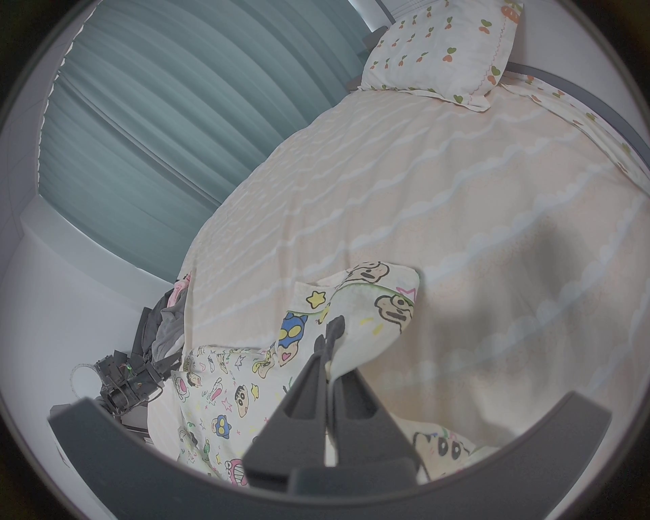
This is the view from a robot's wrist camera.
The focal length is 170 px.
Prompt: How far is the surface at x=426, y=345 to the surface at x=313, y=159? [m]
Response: roughly 0.484m

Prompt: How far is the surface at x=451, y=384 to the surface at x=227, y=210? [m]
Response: roughly 1.057m

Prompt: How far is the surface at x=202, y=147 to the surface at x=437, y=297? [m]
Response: roughly 1.547m

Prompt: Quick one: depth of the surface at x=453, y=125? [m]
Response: roughly 0.202m

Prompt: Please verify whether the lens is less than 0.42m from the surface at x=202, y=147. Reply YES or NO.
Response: NO

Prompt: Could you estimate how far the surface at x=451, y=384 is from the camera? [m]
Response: roughly 0.094m

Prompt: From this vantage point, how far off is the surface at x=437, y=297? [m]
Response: roughly 0.130m

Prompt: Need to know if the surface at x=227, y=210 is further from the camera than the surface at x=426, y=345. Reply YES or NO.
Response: YES

